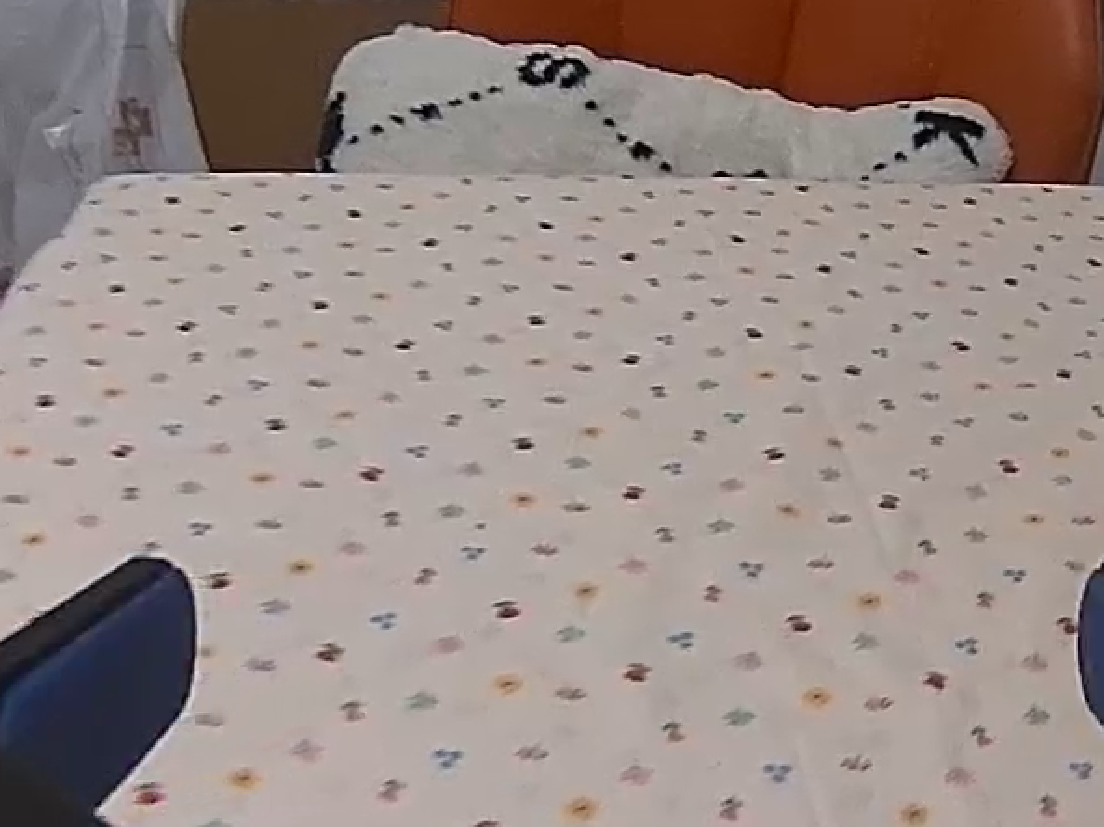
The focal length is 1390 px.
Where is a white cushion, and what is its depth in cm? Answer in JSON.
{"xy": [659, 118], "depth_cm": 92.7}
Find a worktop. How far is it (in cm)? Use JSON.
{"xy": [622, 416], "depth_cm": 50.0}
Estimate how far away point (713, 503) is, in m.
0.46
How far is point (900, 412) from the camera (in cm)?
51.8
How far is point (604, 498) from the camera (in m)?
0.46
